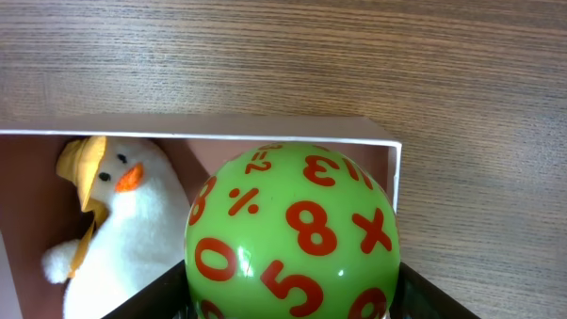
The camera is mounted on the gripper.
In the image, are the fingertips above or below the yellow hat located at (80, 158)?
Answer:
Below
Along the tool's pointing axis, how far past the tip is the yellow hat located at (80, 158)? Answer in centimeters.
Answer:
About 8.4 cm
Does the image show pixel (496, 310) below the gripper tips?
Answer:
Yep
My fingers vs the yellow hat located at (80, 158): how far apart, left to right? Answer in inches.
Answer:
Left 4.9 in
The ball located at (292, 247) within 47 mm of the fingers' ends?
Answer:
Yep
